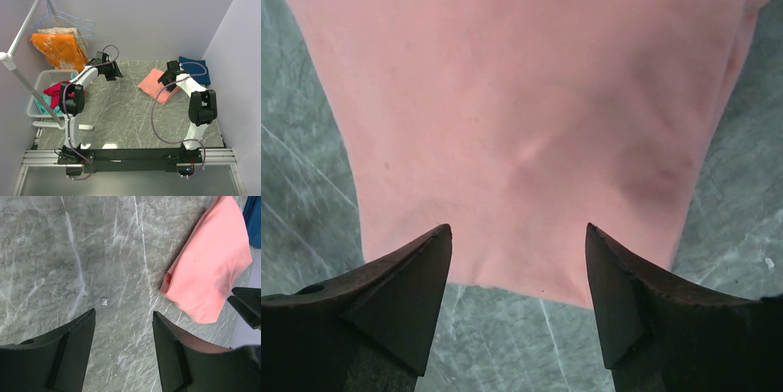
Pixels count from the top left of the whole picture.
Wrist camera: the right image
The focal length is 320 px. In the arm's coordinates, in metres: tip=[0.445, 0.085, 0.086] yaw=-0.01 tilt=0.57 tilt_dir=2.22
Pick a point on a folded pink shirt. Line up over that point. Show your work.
Folded pink shirt: pixel (522, 122)
Where the gripper would land: (549, 194)
Gap right in the image ≈ -0.015 m
Gap up in the image ≈ 0.042 m
Image right, in the arm's axes = (cos(yaw), sin(yaw)) = (cos(-0.01), sin(-0.01)) = (1.000, -0.010)
Image up, in the arm's axes = (-sin(yaw), cos(yaw)) = (0.010, 1.000)
Move = gap right × image right + gap up × image up = -0.015 × (1.000, -0.010) + 0.042 × (0.010, 1.000) = (-0.015, 0.042) m
New position = tip + move = (0.445, 0.085) + (-0.015, 0.042) = (0.430, 0.127) m
Distance to move = √((-0.015)² + 0.042²) = 0.045 m
Lined up before the move (within 0.02 m)? 0.045 ≥ 0.02, so no
